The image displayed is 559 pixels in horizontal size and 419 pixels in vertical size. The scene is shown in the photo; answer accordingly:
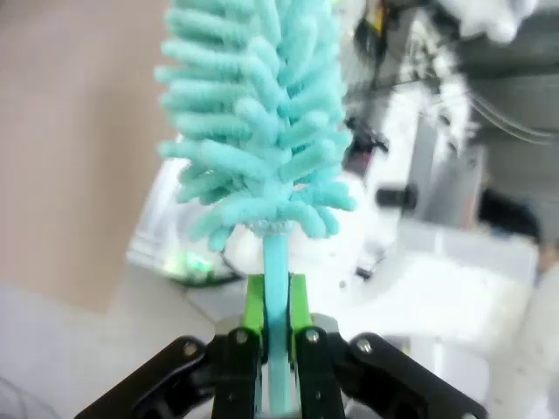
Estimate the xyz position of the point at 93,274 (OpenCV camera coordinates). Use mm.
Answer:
(-282, 91, 436)

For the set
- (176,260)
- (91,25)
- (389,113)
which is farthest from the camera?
(389,113)

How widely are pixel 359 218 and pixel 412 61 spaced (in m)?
0.651

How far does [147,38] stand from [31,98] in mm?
211

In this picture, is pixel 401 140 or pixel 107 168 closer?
pixel 107 168

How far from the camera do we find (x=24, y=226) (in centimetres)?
35.8

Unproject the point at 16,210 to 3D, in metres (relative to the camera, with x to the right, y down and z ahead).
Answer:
(-0.367, -0.008, 0.347)

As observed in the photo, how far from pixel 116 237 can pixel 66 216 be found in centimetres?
8.8

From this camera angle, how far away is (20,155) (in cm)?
34.1

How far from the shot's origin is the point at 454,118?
1213mm

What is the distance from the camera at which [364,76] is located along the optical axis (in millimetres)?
989

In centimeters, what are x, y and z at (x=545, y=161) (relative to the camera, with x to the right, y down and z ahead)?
(226.1, -46.1, 190.8)

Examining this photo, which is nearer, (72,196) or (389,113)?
(72,196)

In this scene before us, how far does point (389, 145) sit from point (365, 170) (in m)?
0.133

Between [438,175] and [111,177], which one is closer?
[111,177]

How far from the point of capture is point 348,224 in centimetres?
85.0

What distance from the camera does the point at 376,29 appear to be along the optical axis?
93.6cm

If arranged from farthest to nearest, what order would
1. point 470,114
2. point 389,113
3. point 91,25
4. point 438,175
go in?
point 470,114 > point 438,175 > point 389,113 > point 91,25

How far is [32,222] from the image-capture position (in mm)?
366

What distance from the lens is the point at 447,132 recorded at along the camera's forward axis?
45.73 inches

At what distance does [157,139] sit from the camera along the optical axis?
1.583 ft

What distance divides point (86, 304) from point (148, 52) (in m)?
0.418
